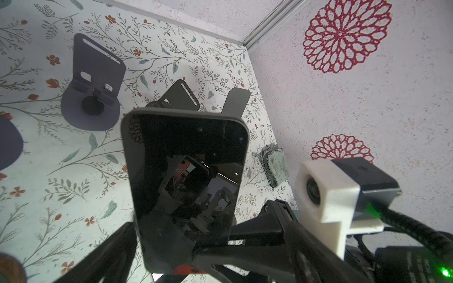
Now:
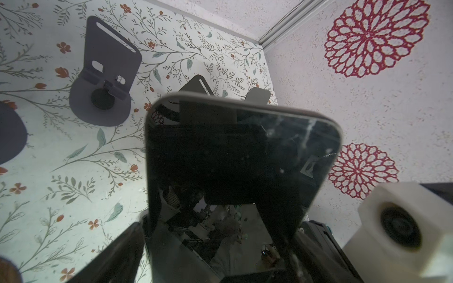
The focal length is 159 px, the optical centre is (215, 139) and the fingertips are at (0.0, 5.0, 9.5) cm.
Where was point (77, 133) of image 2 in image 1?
[69, 139]
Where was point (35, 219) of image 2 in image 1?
[35, 219]
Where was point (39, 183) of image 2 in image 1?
[37, 186]
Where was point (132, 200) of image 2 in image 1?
[125, 197]
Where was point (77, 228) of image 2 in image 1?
[74, 225]
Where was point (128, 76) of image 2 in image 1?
[114, 84]
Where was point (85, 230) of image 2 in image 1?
[82, 227]
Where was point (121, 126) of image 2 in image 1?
[111, 130]
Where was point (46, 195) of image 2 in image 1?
[44, 196]
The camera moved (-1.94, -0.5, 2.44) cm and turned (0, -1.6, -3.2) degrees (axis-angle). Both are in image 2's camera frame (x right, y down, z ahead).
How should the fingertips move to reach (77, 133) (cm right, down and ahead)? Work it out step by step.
Match in image 1: (69, 139)
Lens distortion: small
Without the rotation = (69, 139) rotated by (0, 1.6, 3.2) degrees = (77, 131)
Parallax in y = 131 - 133 = -2 px, too small to triangulate
Estimated depth ≈ 22.5 cm
Right of the camera = (x - centre x) × depth / focal length = (77 - 215) × 22.5 / 159 = -19.5 cm
Down from the camera = (y - centre y) × depth / focal length = (133 - 139) × 22.5 / 159 = -0.8 cm
Offset = (right, down, depth) - fingertips = (-19.5, -0.8, 22.5) - (0.0, 5.0, 9.5) = (-19.5, -5.8, 13.0) cm
If I closed now, would that point be between the fingertips? no
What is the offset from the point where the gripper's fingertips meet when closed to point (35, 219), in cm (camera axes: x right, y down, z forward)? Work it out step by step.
Match in image 1: (35, 219)
Lens distortion: small, but non-square pixels can throw off triangulation
Estimated depth ≈ 18.7 cm
Right of the camera ≈ -21.4 cm
Down from the camera ≈ 8.9 cm
Offset = (right, down, depth) - fingertips = (-21.4, 8.9, 18.7) - (0.0, 5.0, 9.5) = (-21.4, 3.9, 9.2) cm
If I closed now, would that point be between the fingertips? no
